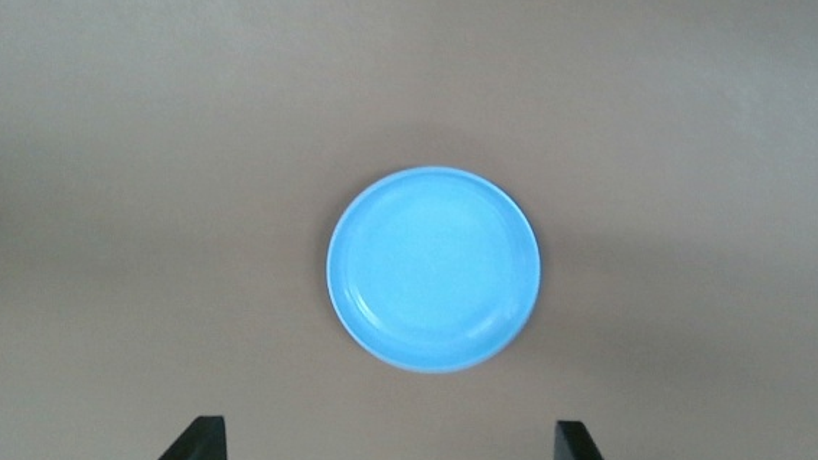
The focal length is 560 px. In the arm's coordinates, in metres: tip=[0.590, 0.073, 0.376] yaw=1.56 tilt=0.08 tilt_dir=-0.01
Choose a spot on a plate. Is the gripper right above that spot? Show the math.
Plate: pixel (433, 261)
Where the gripper would land: (416, 213)
Gap right in the image ≈ 0.016 m
Gap up in the image ≈ -0.047 m
Image right, in the arm's axes = (cos(yaw), sin(yaw)) = (cos(1.56), sin(1.56)) = (0.011, 1.000)
Image up, in the arm's axes = (-sin(yaw), cos(yaw)) = (-1.000, 0.011)
Move = gap right × image right + gap up × image up = 0.016 × (0.011, 1.000) + (-0.047) × (-1.000, 0.011) = (0.047, 0.015) m
Target = tip + move = (0.590, 0.073) + (0.047, 0.015) = (0.637, 0.088) m
Length of the move = √(0.047² + 0.015²) = 0.049 m
Lined up (within 0.02 m)? 0.049 ≥ 0.02, so no
